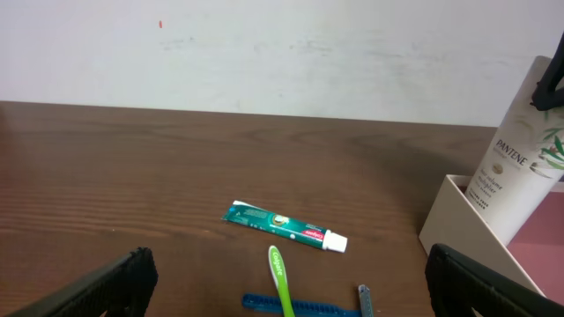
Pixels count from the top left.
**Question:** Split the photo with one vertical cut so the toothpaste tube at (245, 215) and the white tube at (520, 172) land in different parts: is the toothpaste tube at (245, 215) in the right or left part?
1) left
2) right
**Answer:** 1

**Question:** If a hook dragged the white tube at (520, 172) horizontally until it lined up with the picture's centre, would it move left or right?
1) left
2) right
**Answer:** 1

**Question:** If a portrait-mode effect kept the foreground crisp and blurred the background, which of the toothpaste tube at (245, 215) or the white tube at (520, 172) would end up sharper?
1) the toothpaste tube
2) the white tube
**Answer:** 2

